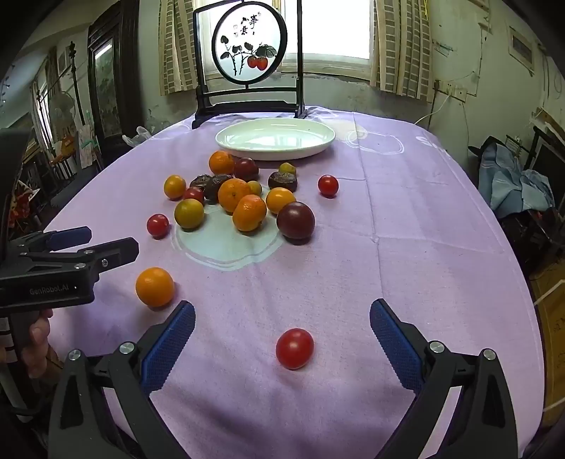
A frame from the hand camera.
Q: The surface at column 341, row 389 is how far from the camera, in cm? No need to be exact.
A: 13 centimeters
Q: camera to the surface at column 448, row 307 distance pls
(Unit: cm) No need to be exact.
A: 17 centimeters
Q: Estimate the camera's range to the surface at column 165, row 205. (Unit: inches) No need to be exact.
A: 12 inches
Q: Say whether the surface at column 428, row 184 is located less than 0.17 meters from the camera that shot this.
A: nope
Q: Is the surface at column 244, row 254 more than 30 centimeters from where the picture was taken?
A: nope
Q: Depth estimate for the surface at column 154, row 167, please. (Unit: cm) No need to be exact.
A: 40 centimeters
